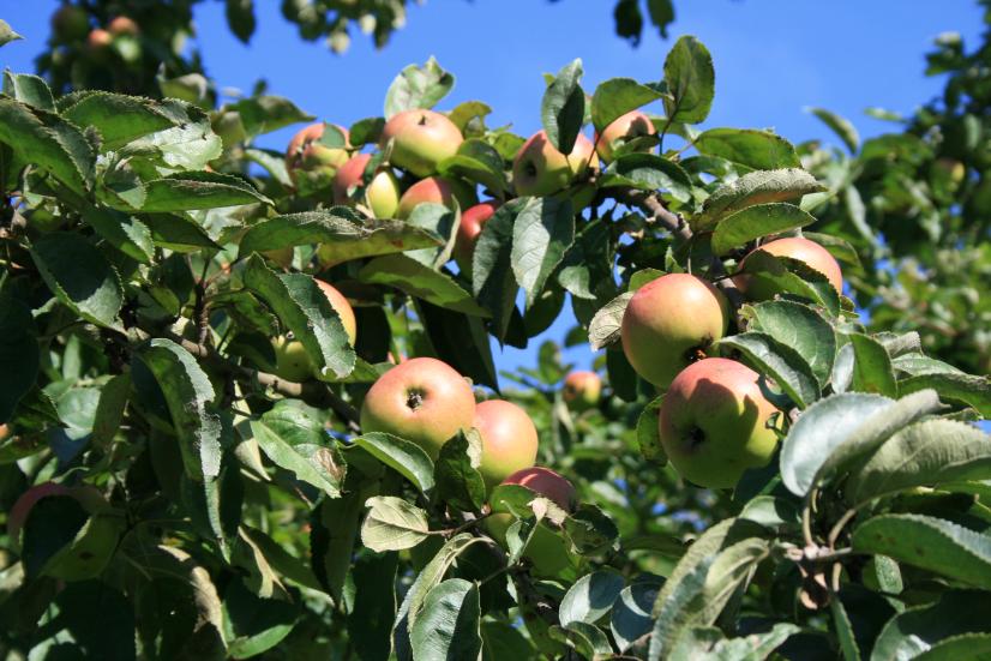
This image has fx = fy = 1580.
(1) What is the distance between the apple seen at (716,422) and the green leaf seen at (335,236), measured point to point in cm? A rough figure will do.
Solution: 24 centimetres
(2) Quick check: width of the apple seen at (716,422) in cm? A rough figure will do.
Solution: 6 centimetres
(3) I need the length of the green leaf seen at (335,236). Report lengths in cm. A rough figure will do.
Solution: 11 centimetres
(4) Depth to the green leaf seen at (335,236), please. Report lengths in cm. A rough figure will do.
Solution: 86 centimetres
